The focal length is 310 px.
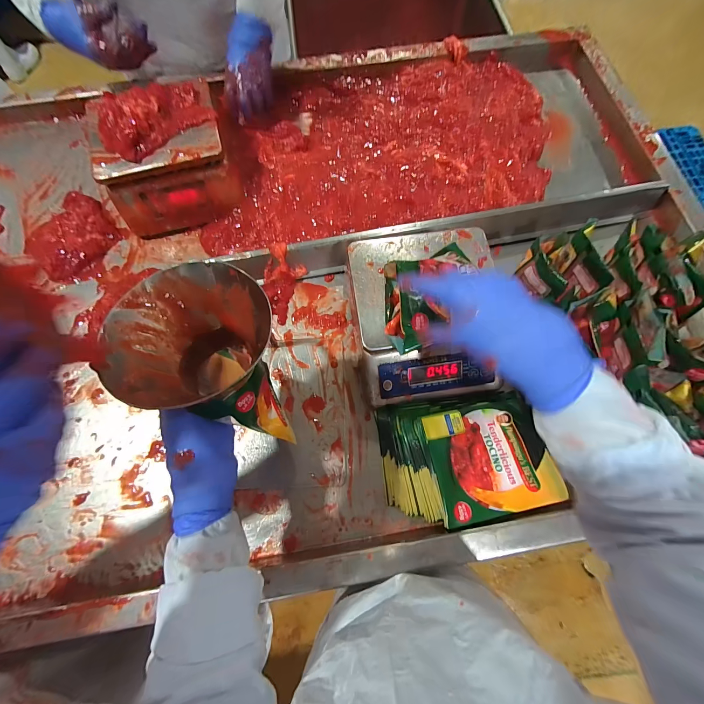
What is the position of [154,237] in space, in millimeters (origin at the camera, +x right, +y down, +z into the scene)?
(-404, -233, 631)

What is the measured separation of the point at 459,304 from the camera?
27.9cm

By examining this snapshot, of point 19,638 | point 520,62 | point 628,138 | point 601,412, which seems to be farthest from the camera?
point 520,62

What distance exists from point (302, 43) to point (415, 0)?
0.46 meters

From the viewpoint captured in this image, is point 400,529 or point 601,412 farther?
point 400,529

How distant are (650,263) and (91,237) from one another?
3.285 feet

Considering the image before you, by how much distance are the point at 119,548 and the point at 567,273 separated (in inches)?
32.28

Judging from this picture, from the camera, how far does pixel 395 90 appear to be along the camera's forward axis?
2.346 feet

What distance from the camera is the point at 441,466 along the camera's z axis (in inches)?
17.40

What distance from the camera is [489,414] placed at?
1.599 feet

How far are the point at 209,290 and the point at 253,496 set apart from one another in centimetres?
32.0

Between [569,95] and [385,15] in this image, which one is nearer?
[569,95]

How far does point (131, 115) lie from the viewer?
0.51 meters

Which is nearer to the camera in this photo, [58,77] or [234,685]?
[234,685]

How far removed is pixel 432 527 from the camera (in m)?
0.45

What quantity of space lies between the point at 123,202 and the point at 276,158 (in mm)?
311

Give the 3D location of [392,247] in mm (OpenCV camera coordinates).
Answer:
(65, -169, 498)

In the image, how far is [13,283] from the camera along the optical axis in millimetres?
209

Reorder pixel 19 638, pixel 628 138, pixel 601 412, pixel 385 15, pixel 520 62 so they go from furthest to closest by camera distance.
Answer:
pixel 385 15 → pixel 520 62 → pixel 628 138 → pixel 19 638 → pixel 601 412

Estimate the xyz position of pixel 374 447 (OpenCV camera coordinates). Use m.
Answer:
(0.036, 0.155, 0.500)

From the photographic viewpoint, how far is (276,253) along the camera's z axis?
0.56m

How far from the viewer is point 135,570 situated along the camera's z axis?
0.45 metres

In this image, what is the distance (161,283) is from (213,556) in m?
0.27
